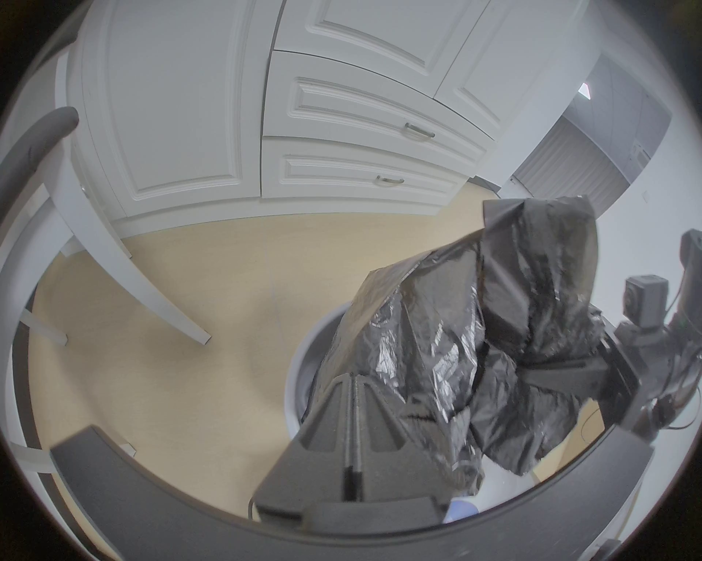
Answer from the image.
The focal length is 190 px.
From the lens, the spot at [494, 146] is about 0.525 meters away.
From where the picture was taken, the spot at [225, 130] is about 0.286 meters away.
In this photo, of the spot at [319, 140] and the spot at [422, 227], the one closer to the camera is the spot at [319, 140].
The spot at [363, 136] is at a depth of 0.410 meters.
The distance between the camera and the spot at [453, 184] comes out to 0.689 meters.
